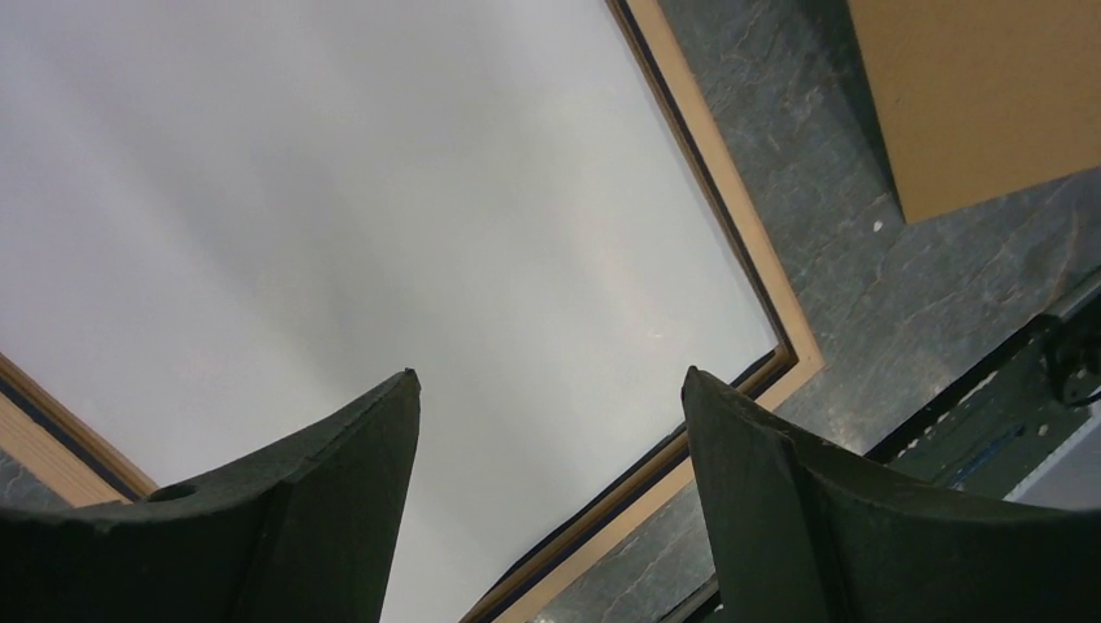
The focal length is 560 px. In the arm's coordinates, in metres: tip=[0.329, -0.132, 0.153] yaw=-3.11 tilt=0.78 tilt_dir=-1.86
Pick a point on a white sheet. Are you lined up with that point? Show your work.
White sheet: pixel (338, 191)
Spot straight below the gripper: (469, 309)
Gap right in the image: about -0.058 m
Gap up in the image: about 0.058 m
Image right, in the arm's axes = (cos(yaw), sin(yaw)) = (cos(-3.11), sin(-3.11)) = (-1.000, -0.032)
Image up, in the arm's axes = (-sin(yaw), cos(yaw)) = (0.032, -1.000)
Move = gap right * image right + gap up * image up = -0.058 * (-1.000, -0.032) + 0.058 * (0.032, -1.000) = (0.060, -0.056) m
New position = tip + move = (0.329, -0.132) + (0.060, -0.056) = (0.389, -0.188) m
Length of the move = sqrt(0.060^2 + (-0.056)^2) = 0.082 m
Lined up (within 0.02 m)? 0.082 >= 0.02, so no
